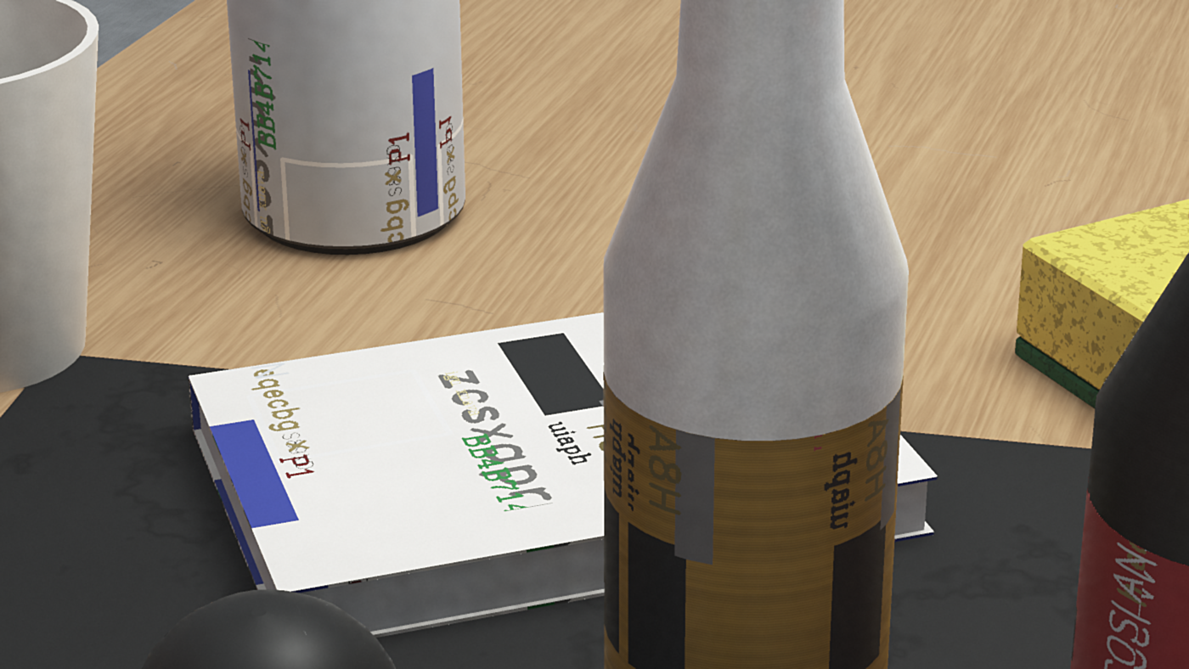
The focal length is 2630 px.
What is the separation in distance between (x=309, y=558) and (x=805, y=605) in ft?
0.558

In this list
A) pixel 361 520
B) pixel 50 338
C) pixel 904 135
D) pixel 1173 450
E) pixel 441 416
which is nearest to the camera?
pixel 1173 450

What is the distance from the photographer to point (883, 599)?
53.7 cm

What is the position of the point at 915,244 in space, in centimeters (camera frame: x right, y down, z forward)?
(10.4, -2.9, 85.1)

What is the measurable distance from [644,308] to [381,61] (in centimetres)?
33.4

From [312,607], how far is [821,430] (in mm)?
121

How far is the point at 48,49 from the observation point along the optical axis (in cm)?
77.7

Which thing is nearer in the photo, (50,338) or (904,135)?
(50,338)

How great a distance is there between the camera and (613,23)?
1036 millimetres

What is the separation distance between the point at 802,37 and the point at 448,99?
37.0 centimetres

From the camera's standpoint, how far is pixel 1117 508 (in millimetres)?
488

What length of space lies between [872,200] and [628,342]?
54mm

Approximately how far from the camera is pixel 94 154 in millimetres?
921

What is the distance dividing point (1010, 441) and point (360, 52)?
0.771 feet

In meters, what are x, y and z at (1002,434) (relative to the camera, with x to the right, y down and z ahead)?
(0.115, 0.028, 0.739)

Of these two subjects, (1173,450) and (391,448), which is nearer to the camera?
(1173,450)

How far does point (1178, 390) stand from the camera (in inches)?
18.68

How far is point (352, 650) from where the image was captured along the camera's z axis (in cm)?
54.8

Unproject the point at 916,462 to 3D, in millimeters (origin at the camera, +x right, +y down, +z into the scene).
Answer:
(84, 33, 688)

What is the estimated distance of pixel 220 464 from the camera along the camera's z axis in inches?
28.09

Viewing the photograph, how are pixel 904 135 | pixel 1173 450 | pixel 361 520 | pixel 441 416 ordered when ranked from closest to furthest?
pixel 1173 450 → pixel 361 520 → pixel 441 416 → pixel 904 135

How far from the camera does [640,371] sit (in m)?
0.506
